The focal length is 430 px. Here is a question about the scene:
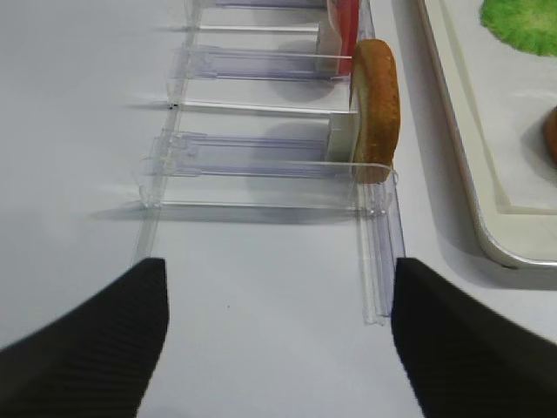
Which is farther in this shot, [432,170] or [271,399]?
[432,170]

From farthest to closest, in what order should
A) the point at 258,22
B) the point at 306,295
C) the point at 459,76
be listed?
the point at 258,22
the point at 459,76
the point at 306,295

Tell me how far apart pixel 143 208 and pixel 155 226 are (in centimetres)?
1.9

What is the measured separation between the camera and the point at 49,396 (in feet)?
0.20

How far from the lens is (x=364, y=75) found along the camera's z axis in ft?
0.89

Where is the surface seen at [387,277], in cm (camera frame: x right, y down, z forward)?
(7.3, 5.9, 28.7)

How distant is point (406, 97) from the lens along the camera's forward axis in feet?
1.26

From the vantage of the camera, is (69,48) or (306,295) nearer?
(306,295)

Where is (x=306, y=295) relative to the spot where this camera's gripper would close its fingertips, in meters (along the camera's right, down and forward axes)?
(0.017, 0.042, 0.158)

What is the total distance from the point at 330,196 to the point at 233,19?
0.24 meters

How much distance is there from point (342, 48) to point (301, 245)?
6.89 inches

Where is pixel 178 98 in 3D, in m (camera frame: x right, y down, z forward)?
(-0.090, -0.080, 0.380)

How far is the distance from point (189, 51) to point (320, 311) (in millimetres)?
280

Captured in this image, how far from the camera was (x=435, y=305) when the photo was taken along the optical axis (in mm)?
92

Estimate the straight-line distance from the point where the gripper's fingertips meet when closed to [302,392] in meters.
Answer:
0.15

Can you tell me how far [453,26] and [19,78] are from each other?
0.42 meters

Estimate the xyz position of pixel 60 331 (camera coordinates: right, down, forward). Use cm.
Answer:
(-4.0, 2.6, 7.9)

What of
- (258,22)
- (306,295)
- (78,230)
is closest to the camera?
(306,295)

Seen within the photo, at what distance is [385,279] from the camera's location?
0.29 m

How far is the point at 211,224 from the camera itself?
1.014 feet

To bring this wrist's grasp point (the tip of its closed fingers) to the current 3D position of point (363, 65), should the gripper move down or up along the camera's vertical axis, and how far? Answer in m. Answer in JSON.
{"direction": "up", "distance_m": 0.106}

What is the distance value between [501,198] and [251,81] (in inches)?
9.12

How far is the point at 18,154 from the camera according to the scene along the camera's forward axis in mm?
344

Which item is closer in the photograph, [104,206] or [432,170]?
[104,206]

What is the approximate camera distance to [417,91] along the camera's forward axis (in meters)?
0.39

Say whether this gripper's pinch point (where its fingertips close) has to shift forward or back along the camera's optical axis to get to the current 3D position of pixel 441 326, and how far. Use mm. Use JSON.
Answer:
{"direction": "back", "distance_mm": 31}

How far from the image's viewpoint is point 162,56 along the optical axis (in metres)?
0.41
